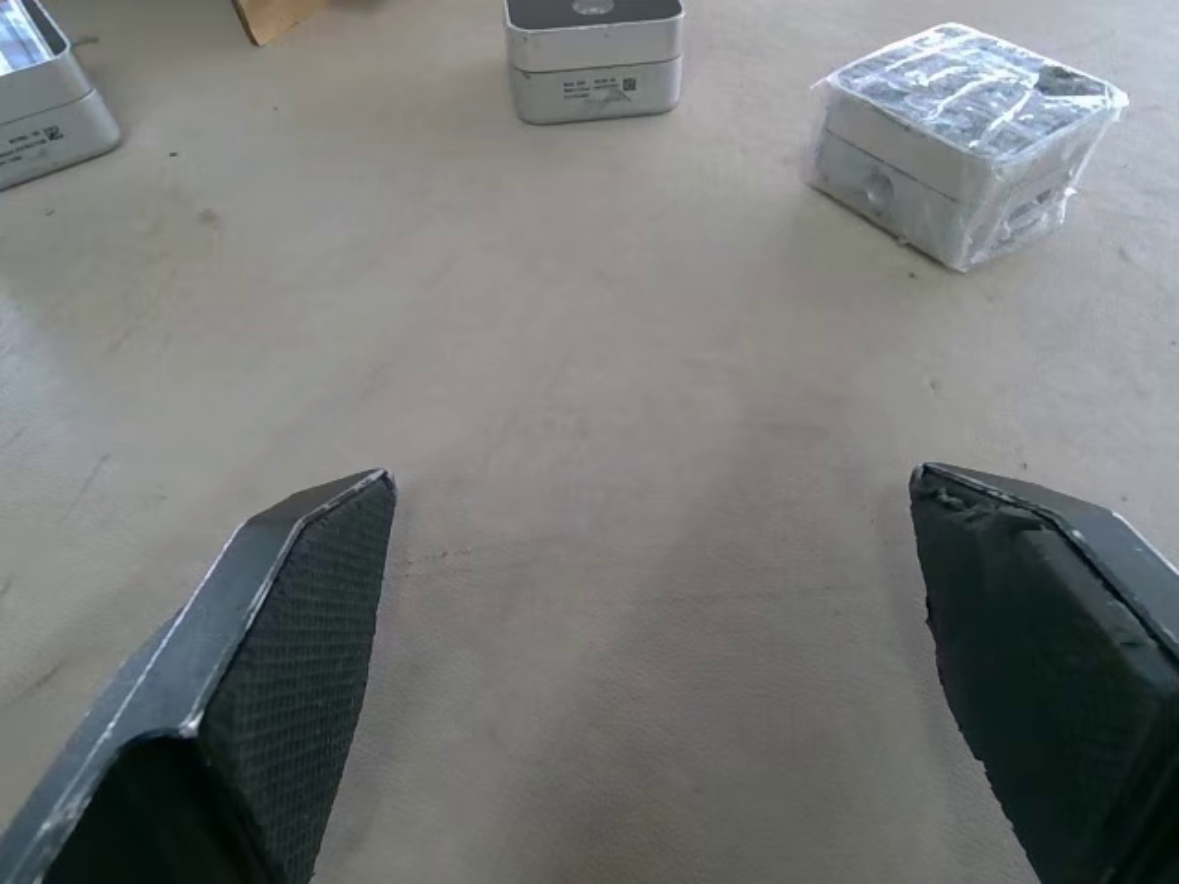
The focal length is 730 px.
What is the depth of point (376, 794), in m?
0.088
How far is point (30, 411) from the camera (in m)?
0.125
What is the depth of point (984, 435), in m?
0.122
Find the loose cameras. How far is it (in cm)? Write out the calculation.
Pixel: (595, 54)
Edge pixels: (509, 62), (682, 62)
Size in pixels = 682 - 509 = 173 px
Actual size ≈ 4.1 cm
Distance from the camera = focal length * actual size / size in pixels = 730 * 4.1 / 173 = 17.3 cm
